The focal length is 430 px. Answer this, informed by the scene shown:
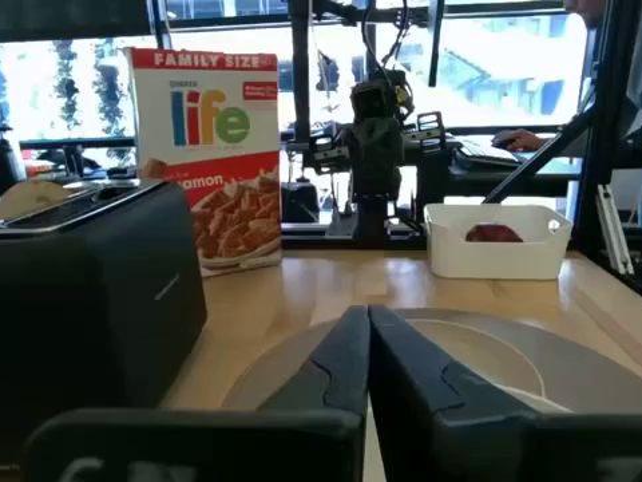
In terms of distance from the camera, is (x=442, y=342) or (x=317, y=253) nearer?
(x=442, y=342)

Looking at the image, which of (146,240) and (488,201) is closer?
(146,240)

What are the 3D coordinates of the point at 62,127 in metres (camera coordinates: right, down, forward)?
(-2.089, -0.912, 3.487)

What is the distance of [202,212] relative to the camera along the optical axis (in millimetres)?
628

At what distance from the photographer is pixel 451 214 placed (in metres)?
0.728

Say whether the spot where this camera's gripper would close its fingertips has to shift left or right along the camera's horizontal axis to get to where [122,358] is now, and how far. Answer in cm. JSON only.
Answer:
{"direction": "left", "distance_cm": 14.9}

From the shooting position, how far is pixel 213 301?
58.2cm

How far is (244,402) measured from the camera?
0.378 meters

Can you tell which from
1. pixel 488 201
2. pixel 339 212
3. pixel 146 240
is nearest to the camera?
pixel 146 240

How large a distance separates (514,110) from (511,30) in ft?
1.831

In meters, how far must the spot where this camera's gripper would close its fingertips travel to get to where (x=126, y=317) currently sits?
0.253

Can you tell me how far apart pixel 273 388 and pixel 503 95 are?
3.380m

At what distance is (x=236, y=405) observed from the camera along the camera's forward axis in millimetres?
375

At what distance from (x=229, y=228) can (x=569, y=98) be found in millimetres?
3361

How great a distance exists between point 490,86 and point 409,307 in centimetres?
314.7

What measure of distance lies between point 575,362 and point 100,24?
12.656 feet

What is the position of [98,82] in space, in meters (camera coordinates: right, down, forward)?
(-1.756, -1.249, 3.409)

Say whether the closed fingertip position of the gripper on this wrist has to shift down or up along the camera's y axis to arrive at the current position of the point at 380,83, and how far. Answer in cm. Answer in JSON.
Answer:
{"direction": "up", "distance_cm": 23.3}

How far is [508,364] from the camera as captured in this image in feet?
1.361

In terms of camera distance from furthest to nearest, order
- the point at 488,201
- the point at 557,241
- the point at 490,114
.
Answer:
the point at 490,114 → the point at 488,201 → the point at 557,241

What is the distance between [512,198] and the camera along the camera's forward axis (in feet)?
2.521

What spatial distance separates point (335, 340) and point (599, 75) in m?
0.761

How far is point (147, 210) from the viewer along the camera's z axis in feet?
1.211

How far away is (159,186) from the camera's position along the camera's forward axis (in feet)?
1.407

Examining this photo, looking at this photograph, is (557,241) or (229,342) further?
(557,241)

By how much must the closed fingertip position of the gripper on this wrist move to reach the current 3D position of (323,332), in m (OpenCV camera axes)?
(-0.009, 0.084, 0.381)

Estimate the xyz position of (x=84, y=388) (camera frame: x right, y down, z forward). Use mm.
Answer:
(-158, 99, 287)
